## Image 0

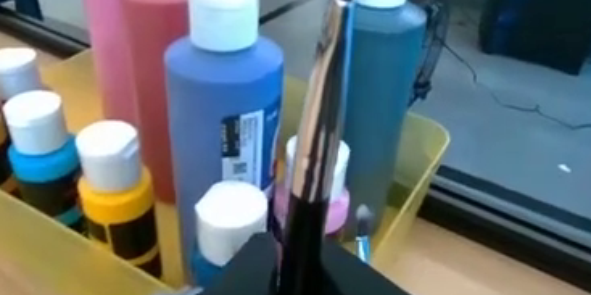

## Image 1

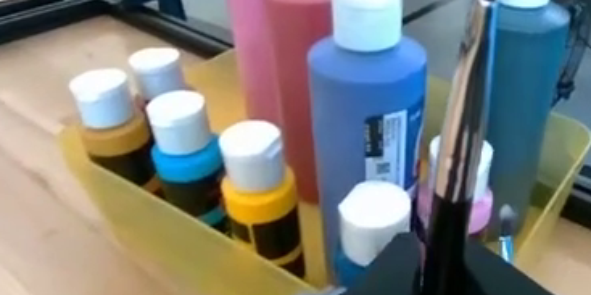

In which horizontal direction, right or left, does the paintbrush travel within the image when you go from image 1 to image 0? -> Left
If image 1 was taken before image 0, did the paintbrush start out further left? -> No
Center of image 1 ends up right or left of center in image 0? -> Left
